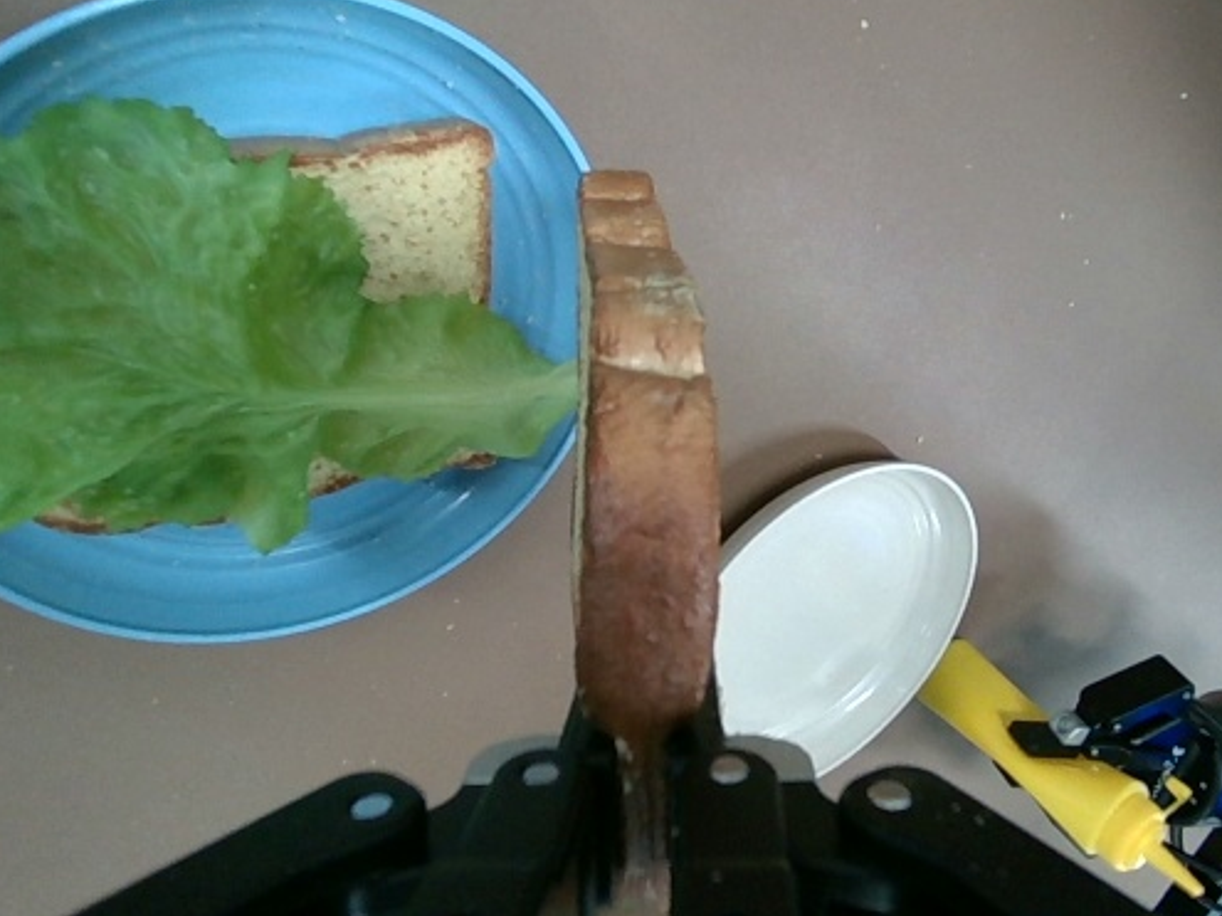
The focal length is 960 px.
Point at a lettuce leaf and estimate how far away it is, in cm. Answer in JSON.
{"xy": [186, 314], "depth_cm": 23.5}
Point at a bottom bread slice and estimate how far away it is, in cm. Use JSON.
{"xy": [408, 203], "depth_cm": 27.5}
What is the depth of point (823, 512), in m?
0.46
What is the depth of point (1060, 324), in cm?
51.9
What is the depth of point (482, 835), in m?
0.10
